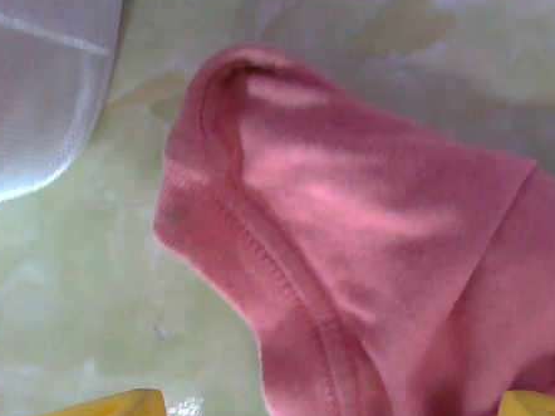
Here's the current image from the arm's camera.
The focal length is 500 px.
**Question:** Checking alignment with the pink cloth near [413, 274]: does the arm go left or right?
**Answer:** Confirmed: right.

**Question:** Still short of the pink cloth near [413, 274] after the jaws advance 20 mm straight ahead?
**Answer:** Yes

